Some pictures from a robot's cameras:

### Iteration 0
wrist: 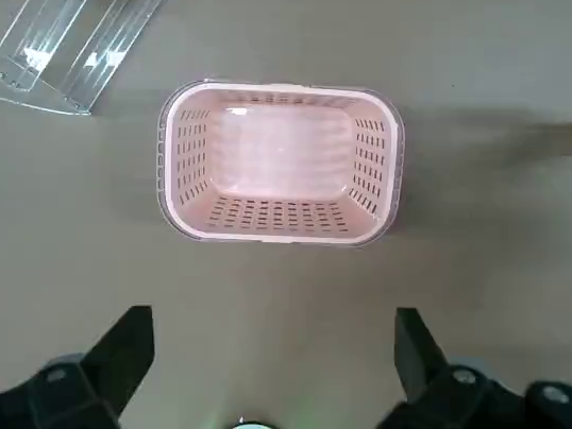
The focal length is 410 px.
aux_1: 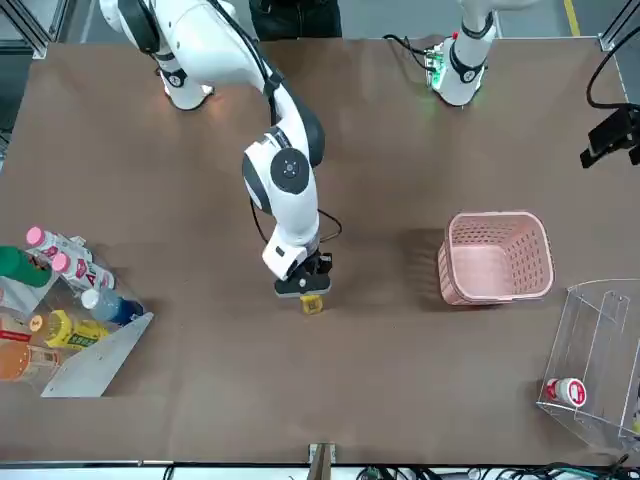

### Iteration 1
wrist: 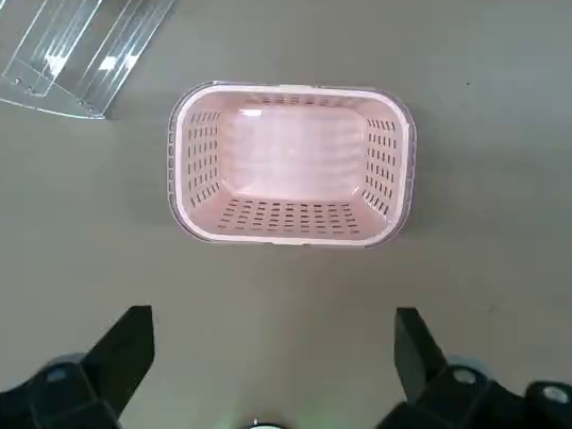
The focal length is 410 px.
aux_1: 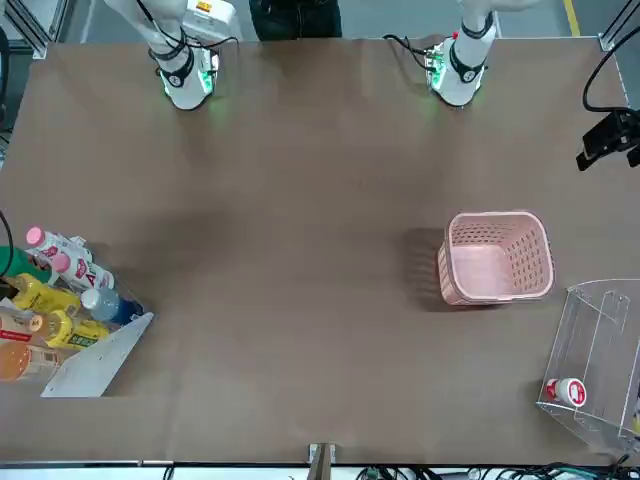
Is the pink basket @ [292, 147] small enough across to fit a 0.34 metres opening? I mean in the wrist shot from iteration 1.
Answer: yes
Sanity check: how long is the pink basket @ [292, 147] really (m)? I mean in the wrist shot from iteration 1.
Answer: 0.302
